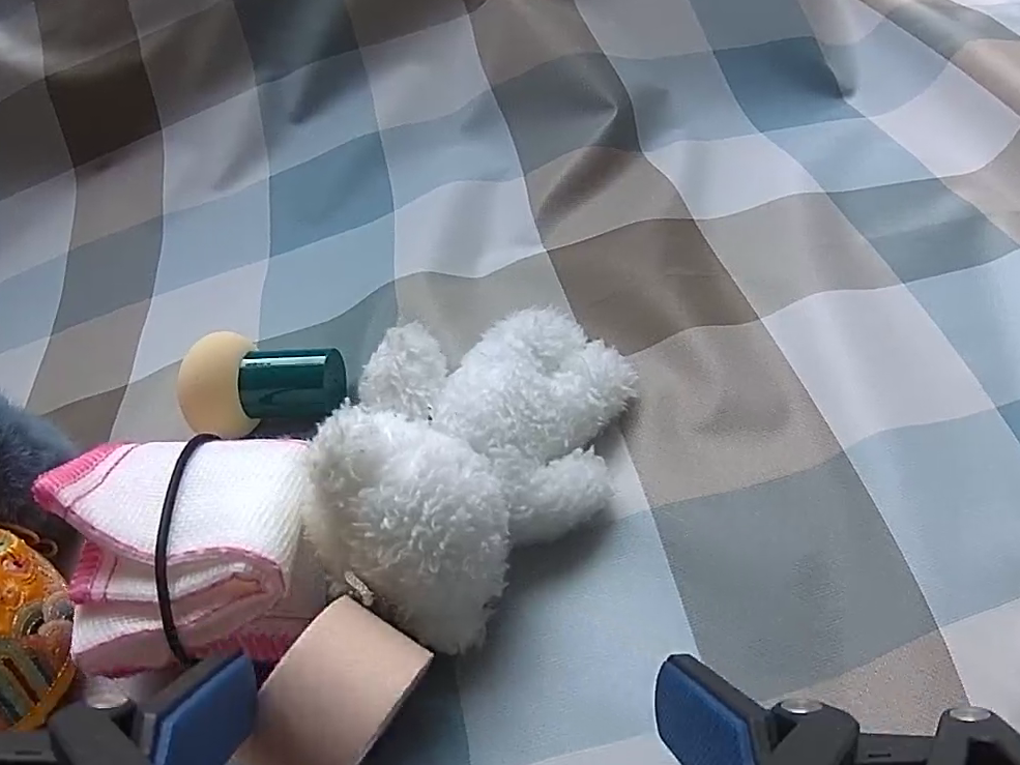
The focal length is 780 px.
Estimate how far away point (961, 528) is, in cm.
18.5
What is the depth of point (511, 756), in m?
0.183
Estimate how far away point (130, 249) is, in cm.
37.3
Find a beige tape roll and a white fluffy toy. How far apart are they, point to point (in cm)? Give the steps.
Beige tape roll: at (349, 672), depth ~ 16.6 cm
White fluffy toy: at (441, 471), depth ~ 18.4 cm
Gap in the image plane ~ 4.9 cm
Depth gap = 18.4 - 16.6 = 1.8 cm
Straight-line distance = sqrt(gap in the image plane**2 + depth gap**2) = sqrt(4.9**2 + 1.8**2) = 5.2 cm
